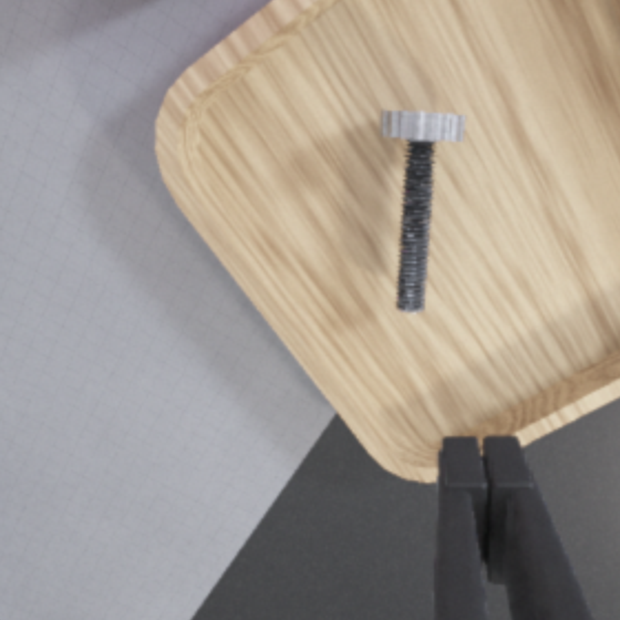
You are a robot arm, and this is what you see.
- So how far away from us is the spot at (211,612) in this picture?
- 30.3 centimeters
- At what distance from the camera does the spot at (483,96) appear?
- 20.0 centimeters
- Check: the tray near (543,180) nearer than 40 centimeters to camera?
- yes
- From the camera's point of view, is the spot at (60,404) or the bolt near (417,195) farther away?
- the spot at (60,404)
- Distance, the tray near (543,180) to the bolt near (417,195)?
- 5.2 centimeters
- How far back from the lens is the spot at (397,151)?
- 21.1 centimeters
